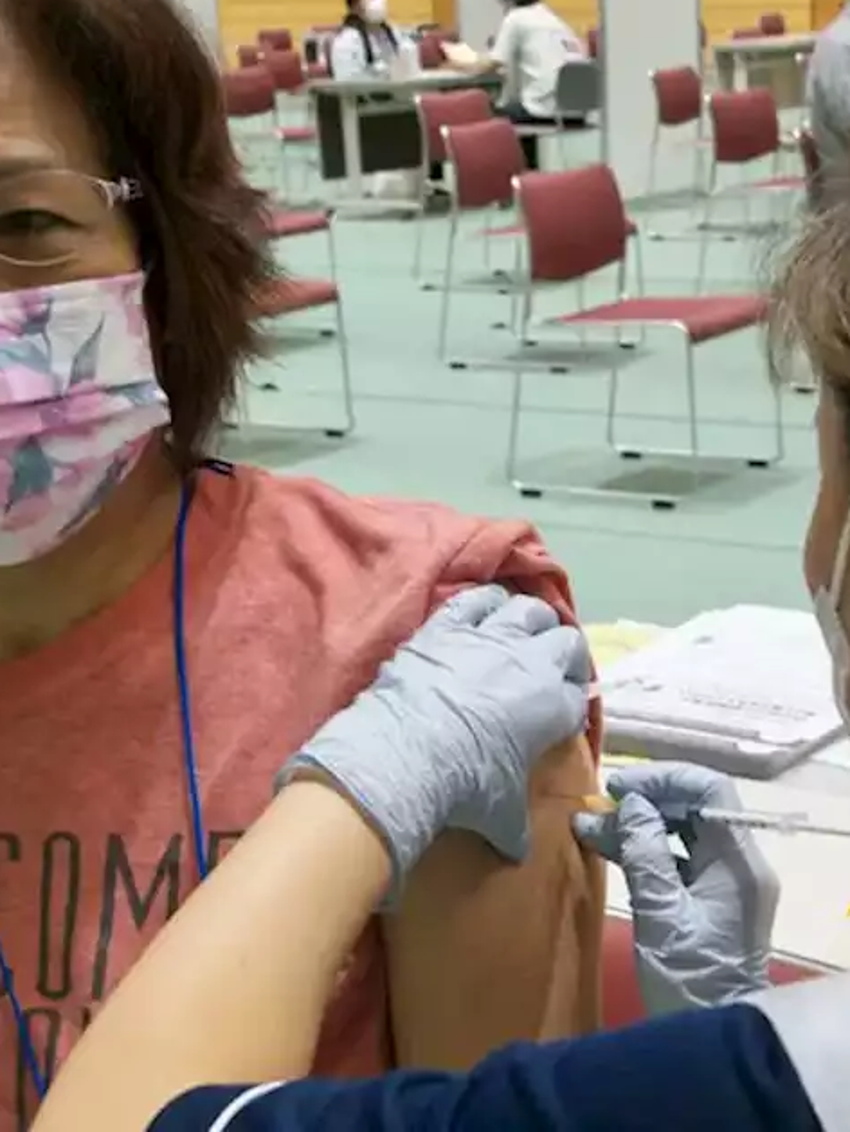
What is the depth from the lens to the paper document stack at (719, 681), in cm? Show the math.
Opposite edges: (599, 692), (832, 692)
Actual size across the view ≈ 23.8 cm
Apparent size = 832 - 599 = 233 px
Focal length ≈ 1860 px
Distance from the camera = focal length · actual size / apparent size = 1860 · 23.8 / 233 = 190.0 cm
